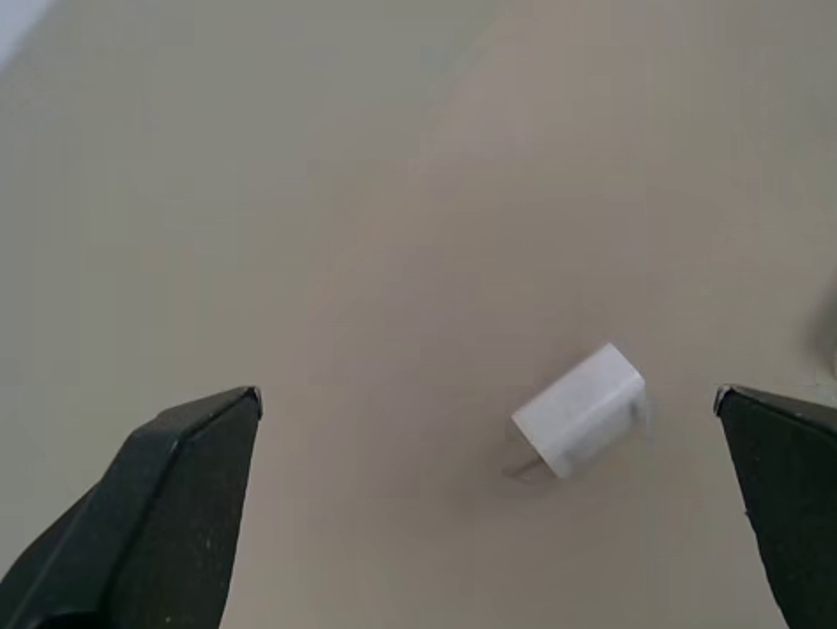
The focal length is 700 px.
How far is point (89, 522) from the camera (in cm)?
6.4
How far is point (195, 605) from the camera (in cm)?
7.4
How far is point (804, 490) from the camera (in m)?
0.080
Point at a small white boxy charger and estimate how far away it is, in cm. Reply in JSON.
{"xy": [599, 400], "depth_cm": 24.9}
